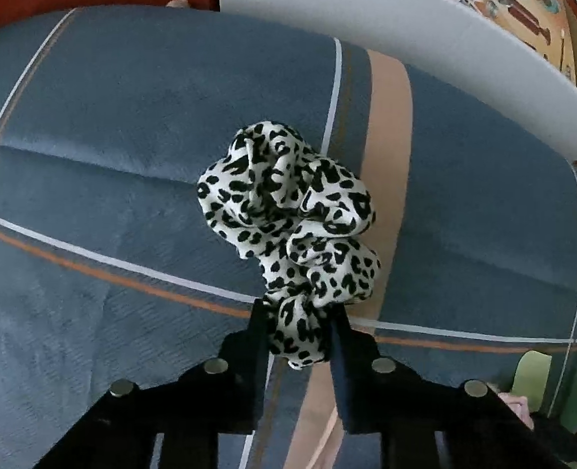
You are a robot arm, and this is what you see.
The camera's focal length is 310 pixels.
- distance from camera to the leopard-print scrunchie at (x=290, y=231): 4.3 inches
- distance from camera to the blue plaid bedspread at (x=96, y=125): 5.0 inches
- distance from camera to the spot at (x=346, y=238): 4.2 inches
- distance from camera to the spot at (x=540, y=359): 5.7 inches
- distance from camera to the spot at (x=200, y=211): 5.1 inches
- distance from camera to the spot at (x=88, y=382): 4.4 inches
